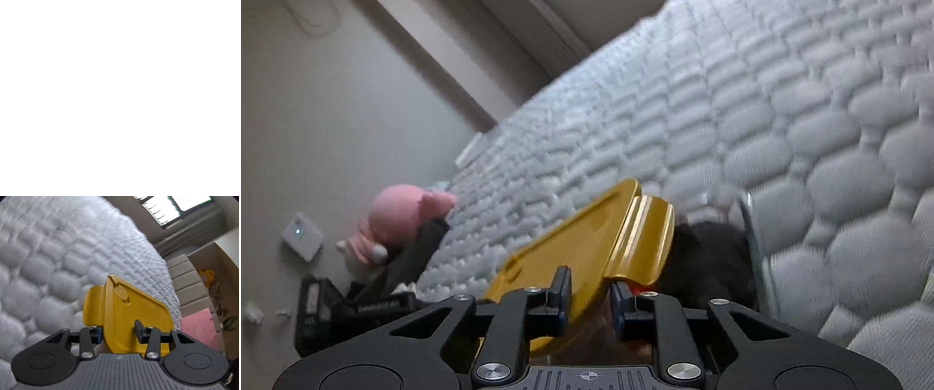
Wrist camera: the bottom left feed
the spot at pixel [82, 244]-to-padded headboard at [188, 288] depth gap = 719 millimetres
the pink box at [198, 325] distance to camera = 630 millimetres
the spot at pixel [127, 247] distance from viewpoint = 546 millimetres
camera range to the spot at pixel [126, 220] = 845 millimetres
point-to-point distance the pink box at [198, 325]–the spot at pixel [162, 284] = 412 millimetres
camera-to-spot at pixel [162, 284] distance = 767 millimetres
the spot at pixel [183, 295] observed depth = 1010 millimetres
distance camera to the spot at pixel [176, 311] = 755 millimetres
